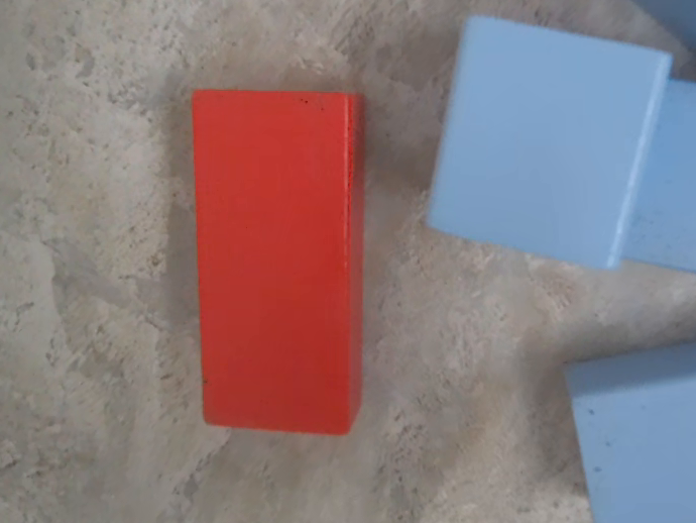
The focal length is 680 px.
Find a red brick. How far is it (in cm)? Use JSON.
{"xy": [276, 257], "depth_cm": 12.1}
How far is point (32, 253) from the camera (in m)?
0.144
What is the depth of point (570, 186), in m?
0.098
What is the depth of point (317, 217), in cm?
11.9
